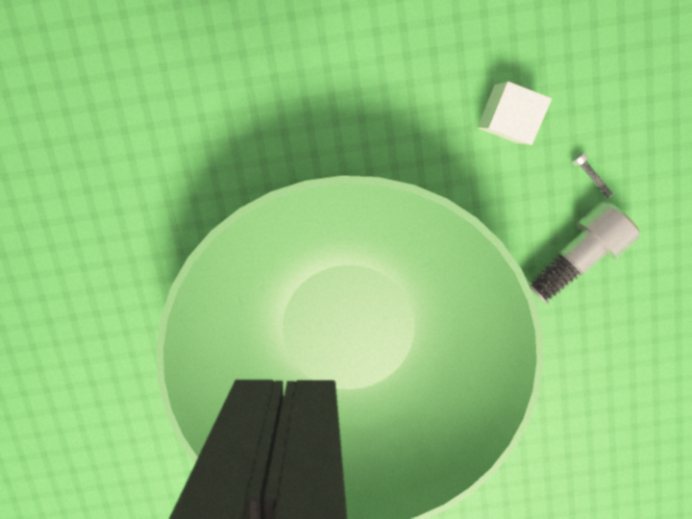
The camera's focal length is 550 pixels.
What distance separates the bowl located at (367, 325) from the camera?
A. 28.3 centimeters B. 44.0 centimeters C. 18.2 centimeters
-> A
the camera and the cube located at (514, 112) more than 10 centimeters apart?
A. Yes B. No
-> A
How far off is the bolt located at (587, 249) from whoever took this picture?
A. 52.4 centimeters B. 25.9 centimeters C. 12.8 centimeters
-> B
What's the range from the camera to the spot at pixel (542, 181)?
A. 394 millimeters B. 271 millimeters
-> B
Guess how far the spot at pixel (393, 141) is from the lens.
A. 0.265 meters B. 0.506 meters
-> A
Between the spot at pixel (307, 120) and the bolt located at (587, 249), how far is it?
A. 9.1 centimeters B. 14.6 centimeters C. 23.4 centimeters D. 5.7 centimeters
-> B
